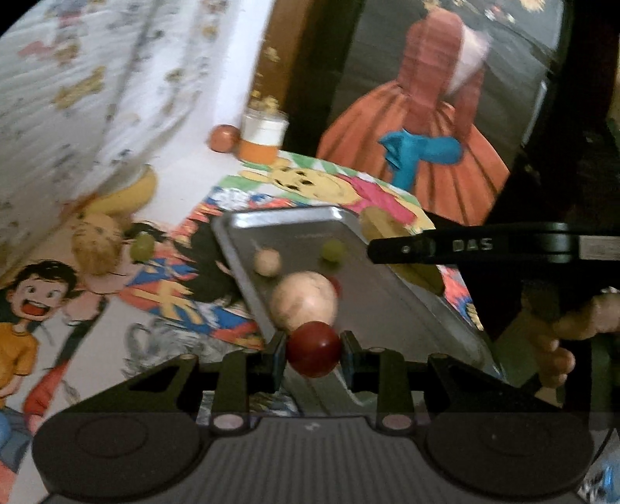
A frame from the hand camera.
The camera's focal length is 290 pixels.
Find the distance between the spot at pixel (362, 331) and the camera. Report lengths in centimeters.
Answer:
About 25 centimeters
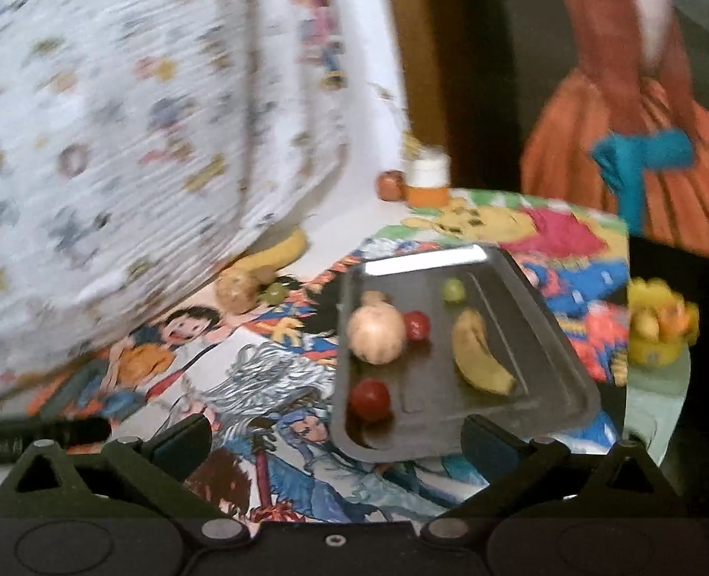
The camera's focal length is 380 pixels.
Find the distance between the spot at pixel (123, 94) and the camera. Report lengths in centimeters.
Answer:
About 34 centimeters
